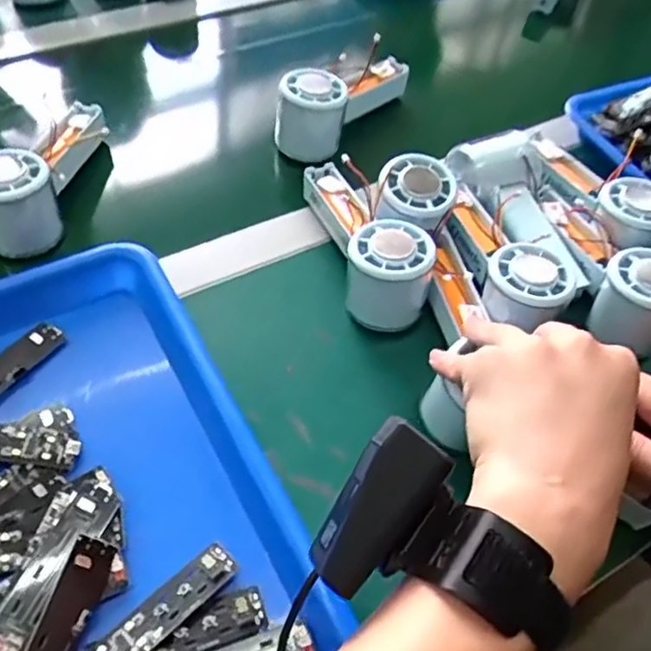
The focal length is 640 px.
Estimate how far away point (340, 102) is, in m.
0.547
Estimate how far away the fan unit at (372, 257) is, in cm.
47.0
